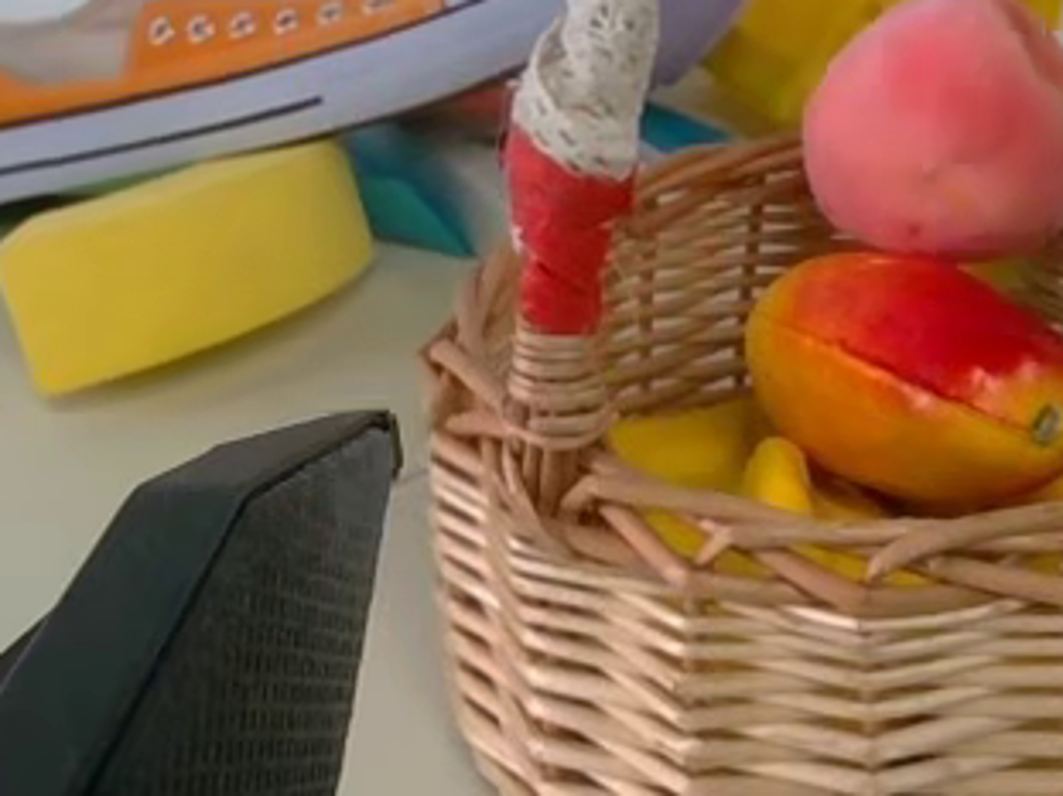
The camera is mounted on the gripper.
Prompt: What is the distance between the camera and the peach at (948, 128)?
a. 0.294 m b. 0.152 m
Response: a.

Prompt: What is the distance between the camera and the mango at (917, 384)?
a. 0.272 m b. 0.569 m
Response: a.

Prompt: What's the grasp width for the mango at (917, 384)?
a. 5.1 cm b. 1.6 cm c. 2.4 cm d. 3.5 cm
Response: a.

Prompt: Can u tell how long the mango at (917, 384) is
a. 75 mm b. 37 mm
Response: a.

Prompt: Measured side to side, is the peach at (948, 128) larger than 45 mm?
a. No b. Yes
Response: b.

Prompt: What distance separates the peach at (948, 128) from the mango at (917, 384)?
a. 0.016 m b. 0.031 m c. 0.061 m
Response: c.

